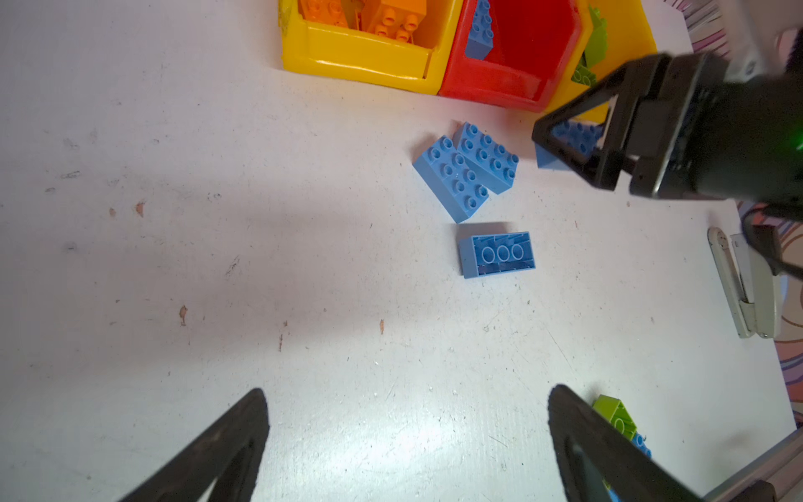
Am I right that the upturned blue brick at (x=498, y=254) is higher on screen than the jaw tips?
Yep

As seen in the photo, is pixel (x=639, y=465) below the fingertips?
Yep

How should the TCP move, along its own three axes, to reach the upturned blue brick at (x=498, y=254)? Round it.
Right by 3 inches, down by 1 inch, forward by 6 inches

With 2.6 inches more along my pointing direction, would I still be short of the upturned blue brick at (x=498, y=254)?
Yep

